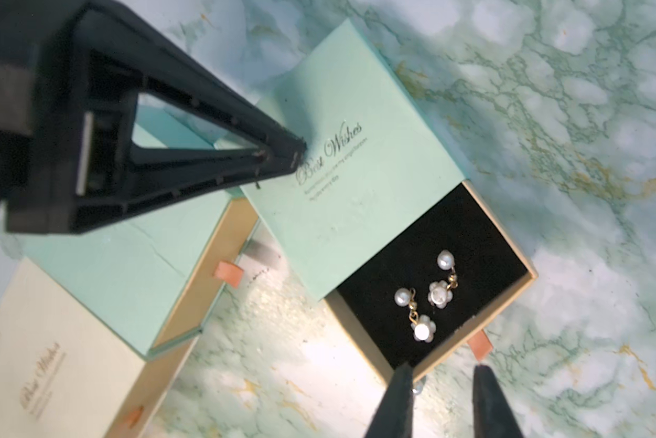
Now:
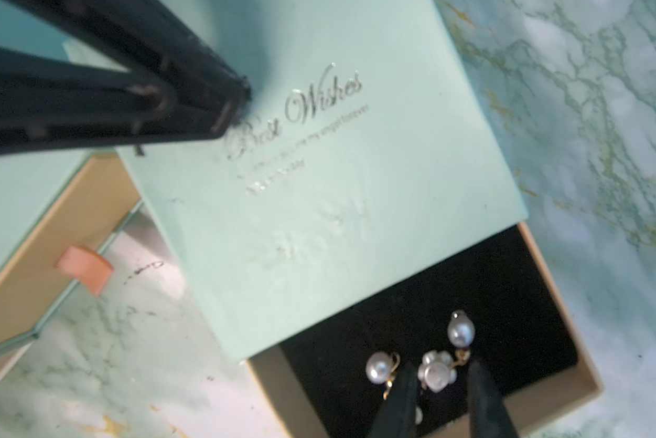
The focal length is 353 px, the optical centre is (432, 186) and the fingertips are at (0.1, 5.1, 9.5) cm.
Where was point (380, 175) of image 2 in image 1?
[379, 174]
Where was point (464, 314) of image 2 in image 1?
[446, 251]
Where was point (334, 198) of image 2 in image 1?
[357, 192]
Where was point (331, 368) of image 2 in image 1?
[373, 304]
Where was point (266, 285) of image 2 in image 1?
[327, 250]
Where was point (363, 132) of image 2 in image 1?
[366, 153]
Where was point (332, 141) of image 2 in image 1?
[351, 161]
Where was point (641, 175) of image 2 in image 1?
[557, 143]
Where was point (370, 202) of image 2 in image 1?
[376, 190]
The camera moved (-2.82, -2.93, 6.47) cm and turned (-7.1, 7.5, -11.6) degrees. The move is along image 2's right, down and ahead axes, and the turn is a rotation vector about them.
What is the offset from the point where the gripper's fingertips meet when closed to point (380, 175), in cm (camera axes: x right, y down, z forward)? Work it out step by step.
In image 1: (379, 174)
Lens distortion: small
Without the rotation = (379, 174) rotated by (7.1, -7.5, 11.6) degrees = (338, 113)
Disparity in y = 113 - 175 = -62 px
Pixels from centre = 113 - 186 = -73 px
Depth = (focal length * move down - pixels from centre * move ahead) / disparity = (353 * (-2.93) - (-73) * 6.47) / (-62) = (-1034.29 - (-472.31)) / (-62) = -561.98 / (-62) = 9.1 cm
Right of the camera = (x - centre x) * depth / focal length = (380 - 432) * 9.1 / 353 = -1.3 cm
Down from the camera = (y - centre y) * depth / focal length = (175 - 186) * 9.1 / 353 = -0.3 cm
From the fingertips = (right, down, depth) - fingertips = (-1.3, -0.3, 9.1) - (0.1, 5.1, 9.5) = (-1.4, -5.4, -0.4) cm
Between the fingers? no
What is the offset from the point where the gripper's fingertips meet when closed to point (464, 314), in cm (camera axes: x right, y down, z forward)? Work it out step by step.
In image 1: (446, 251)
Lens distortion: small
Without the rotation = (446, 251) rotated by (7.1, -7.5, 11.6) degrees = (391, 204)
Disparity in y = 204 - 314 = -110 px
Pixels from centre = 204 - 186 = 18 px
Depth = (focal length * move down - pixels from centre * move ahead) / disparity = (353 * (-2.93) - 18 * 6.47) / (-110) = (-1034.29 - 116.46) / (-110) = -1150.75 / (-110) = 10.5 cm
Right of the camera ≈ 0.9 cm
Down from the camera ≈ 3.6 cm
From the fingertips = (right, down, depth) - fingertips = (0.9, 3.6, 10.5) - (0.1, 5.1, 9.5) = (0.8, -1.5, 1.0) cm
Between the fingers? no
